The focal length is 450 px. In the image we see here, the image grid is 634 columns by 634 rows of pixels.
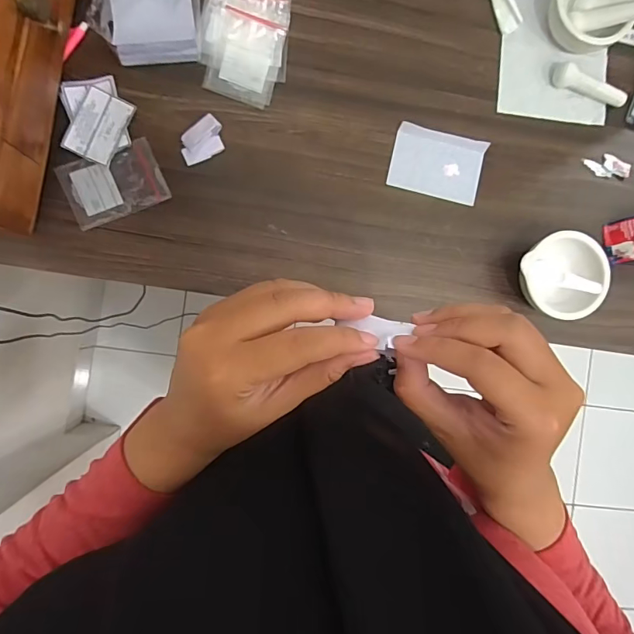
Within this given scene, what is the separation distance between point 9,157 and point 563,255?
1.887 feet

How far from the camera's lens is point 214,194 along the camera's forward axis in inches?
20.06

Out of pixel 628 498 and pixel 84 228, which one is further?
pixel 628 498

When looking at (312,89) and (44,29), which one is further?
(312,89)

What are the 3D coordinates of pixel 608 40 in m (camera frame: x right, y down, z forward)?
(0.350, -0.331, 0.524)

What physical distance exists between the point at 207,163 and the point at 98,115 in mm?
120

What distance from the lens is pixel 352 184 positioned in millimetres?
522

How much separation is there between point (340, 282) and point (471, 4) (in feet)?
1.22

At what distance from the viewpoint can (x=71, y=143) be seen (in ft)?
1.56

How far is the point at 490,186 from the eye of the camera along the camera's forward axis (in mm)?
533

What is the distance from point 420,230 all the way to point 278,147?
192mm

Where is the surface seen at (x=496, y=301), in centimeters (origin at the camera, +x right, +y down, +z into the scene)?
(22.2, -2.0, 54.5)

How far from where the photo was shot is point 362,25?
1.720 feet

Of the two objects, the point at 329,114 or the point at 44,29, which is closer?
the point at 44,29

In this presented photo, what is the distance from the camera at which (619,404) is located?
1394 millimetres

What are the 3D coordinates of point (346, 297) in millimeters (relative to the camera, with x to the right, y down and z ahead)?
(13, -9, 203)

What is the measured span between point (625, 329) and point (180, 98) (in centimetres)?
60.4

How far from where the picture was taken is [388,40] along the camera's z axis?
52.8cm

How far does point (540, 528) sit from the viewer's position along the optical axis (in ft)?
0.76

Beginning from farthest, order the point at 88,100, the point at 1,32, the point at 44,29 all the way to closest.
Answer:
the point at 88,100, the point at 44,29, the point at 1,32

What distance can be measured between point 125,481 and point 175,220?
341mm

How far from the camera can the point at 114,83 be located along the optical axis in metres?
0.49

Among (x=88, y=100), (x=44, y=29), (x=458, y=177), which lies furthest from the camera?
(x=458, y=177)
